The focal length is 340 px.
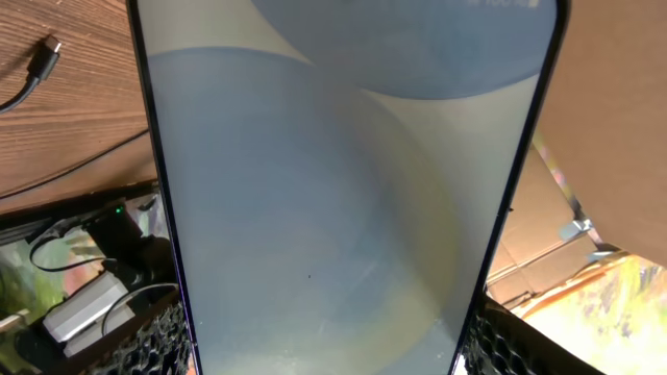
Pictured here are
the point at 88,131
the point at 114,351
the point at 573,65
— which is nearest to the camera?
the point at 114,351

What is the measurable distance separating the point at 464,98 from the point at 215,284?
0.227 feet

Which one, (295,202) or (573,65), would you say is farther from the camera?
(573,65)

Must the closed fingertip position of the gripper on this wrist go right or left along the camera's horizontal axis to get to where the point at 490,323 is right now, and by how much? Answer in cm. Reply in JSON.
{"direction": "right", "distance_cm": 3.7}

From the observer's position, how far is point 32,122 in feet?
0.89

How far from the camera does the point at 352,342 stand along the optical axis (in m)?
0.09

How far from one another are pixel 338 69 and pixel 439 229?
0.133ft

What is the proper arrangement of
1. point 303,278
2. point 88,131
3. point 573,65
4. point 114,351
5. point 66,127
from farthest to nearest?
point 573,65 → point 88,131 → point 66,127 → point 303,278 → point 114,351

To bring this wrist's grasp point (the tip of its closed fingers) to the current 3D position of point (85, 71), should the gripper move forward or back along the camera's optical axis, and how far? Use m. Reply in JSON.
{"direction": "forward", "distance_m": 0.159}

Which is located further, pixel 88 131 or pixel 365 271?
pixel 88 131

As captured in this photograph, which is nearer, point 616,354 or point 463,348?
point 463,348

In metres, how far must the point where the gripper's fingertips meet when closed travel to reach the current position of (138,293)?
0.52

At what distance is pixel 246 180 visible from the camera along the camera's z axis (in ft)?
0.23

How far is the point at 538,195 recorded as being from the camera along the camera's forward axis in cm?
95.2

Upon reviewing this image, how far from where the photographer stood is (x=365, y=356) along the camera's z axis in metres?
0.09

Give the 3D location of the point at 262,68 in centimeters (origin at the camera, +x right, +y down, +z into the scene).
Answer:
(-1.3, -2.2, 6.2)

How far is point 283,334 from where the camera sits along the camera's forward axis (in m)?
0.09

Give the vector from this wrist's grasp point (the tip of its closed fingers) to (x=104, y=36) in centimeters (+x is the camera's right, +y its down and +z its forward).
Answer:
(-16.0, -14.0, 13.9)

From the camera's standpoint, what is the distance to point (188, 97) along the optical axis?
0.06 meters

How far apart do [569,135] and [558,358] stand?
0.85 metres

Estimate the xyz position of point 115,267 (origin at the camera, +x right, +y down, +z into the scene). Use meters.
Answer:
(-0.326, 0.117, 0.498)

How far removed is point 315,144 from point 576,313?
4.030ft

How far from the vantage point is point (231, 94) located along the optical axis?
6.4 cm

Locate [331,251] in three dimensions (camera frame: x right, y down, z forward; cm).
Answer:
(-0.1, 1.5, 7.8)

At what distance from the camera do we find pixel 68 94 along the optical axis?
0.27m

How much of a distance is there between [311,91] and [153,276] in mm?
531
